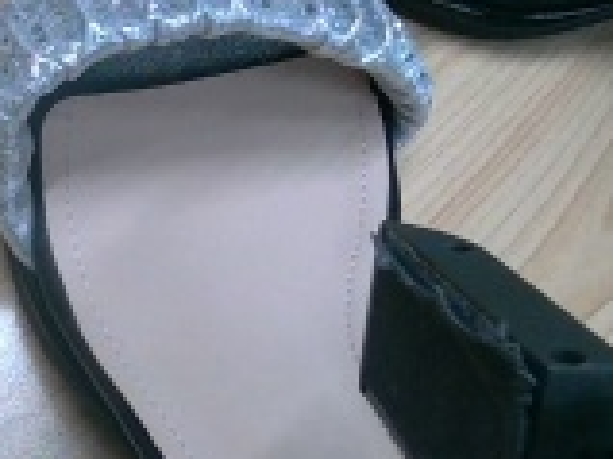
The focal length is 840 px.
What distance is there between the spot at pixel (x=587, y=318) and the spot at pixel (x=1, y=225)? In centimetres, please.
A string stretched from the spot at pixel (x=587, y=318) to the spot at pixel (x=1, y=225) would measure 13.7 cm.
Could you estimate how far the spot at pixel (x=40, y=175) is from the camera? In centimetres, please.
The z-distance from the camera to the spot at pixel (x=40, y=175) is 15.4 cm.
Depth of the spot at pixel (x=321, y=387) from the viewer? In centimetres, please.
The camera sees the spot at pixel (x=321, y=387) at a depth of 14.5 cm.
